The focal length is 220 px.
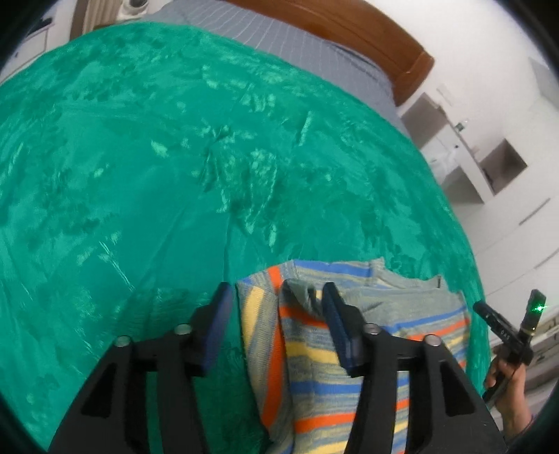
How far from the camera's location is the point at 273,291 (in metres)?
0.156

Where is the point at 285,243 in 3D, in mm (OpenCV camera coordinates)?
(7, 12, 196)

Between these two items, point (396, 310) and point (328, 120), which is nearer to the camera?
point (396, 310)

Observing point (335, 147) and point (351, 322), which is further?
point (335, 147)

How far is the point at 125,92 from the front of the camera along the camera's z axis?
198 millimetres

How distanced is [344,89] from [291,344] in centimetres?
92.2

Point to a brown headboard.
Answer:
(349, 27)

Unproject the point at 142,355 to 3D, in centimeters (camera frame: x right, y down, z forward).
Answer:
(-5.2, 4.8, 6.1)

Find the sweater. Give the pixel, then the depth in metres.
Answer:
(317,387), 0.123 metres

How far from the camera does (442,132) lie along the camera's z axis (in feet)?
3.483

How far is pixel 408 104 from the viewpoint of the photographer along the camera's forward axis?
1.368 meters

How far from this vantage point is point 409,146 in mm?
684

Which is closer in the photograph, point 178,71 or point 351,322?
point 351,322

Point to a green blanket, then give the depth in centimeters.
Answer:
[146, 182], 16.2 centimeters

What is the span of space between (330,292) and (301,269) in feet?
0.225

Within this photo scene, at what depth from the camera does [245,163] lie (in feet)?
0.740

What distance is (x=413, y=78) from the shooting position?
3.456ft

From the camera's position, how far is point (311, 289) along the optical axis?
15.1 cm

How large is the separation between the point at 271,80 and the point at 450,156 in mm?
1538

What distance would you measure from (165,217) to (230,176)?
8.0cm
